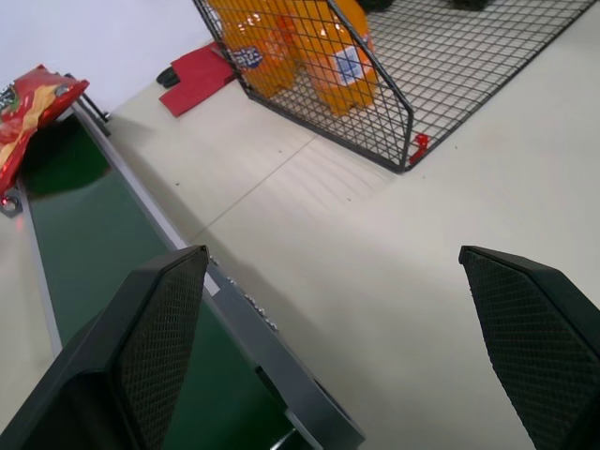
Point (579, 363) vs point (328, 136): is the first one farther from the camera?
no

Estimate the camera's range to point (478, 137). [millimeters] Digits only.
281

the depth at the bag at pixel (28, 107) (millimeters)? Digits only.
394

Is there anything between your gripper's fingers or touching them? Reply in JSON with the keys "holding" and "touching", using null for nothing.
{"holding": null, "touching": null}

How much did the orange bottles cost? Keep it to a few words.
Can't tell from the photo.

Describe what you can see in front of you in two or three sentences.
A green conveyor belt with a grey frame runs along the left over a pale surface, with a shiny red packet at its far end. At the top is a black wire basket containing bottles of orange drink, and a red item with a black part lies on the surface between the basket and the belt. My two dark, ridged gripper fingers are open in the foreground.

